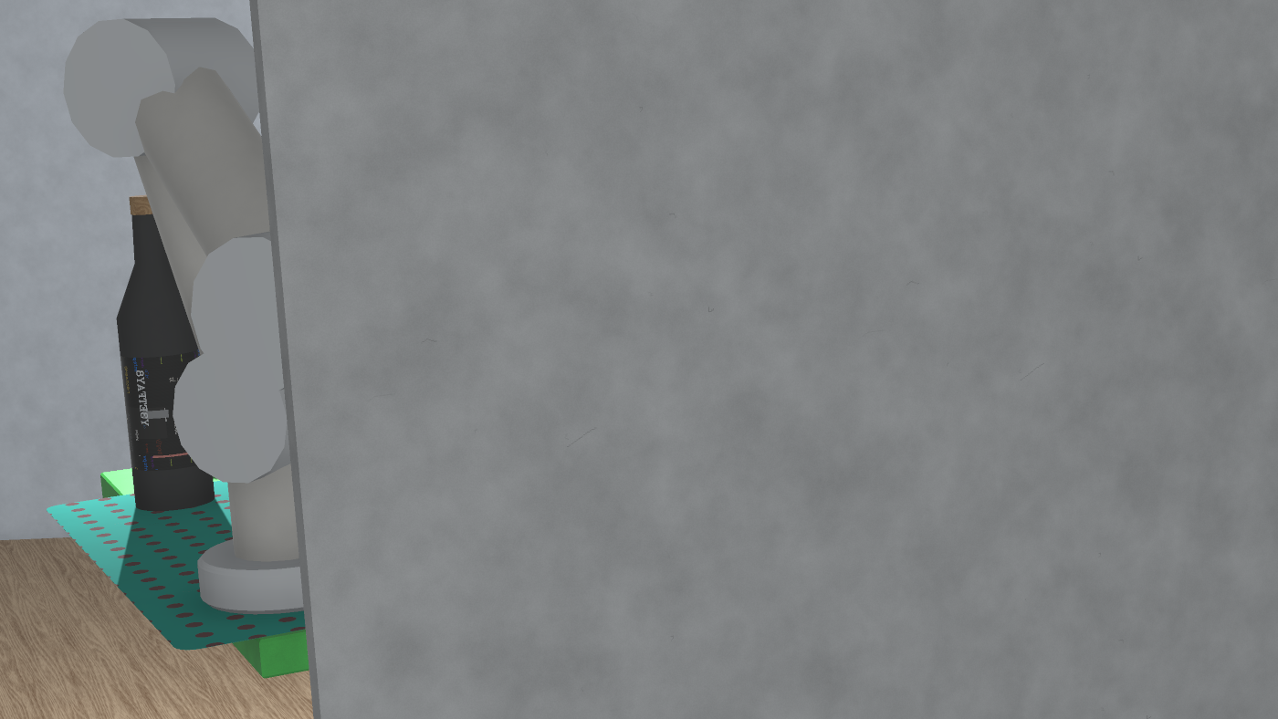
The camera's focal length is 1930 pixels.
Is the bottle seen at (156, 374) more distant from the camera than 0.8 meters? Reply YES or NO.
YES

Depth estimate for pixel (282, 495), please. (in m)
1.49

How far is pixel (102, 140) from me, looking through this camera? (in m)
1.47

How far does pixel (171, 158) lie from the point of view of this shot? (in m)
1.41

